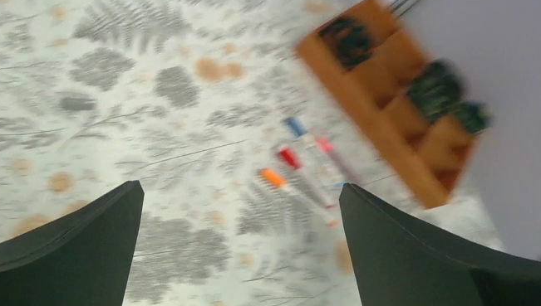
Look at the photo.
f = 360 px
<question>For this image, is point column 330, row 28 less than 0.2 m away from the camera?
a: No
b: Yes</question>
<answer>a</answer>
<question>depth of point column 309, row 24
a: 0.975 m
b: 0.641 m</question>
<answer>b</answer>
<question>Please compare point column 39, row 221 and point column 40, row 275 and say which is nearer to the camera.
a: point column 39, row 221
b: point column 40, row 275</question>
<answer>b</answer>
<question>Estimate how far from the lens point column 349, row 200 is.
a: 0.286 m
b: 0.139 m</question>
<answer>b</answer>
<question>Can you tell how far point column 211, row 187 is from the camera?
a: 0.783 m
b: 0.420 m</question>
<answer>b</answer>
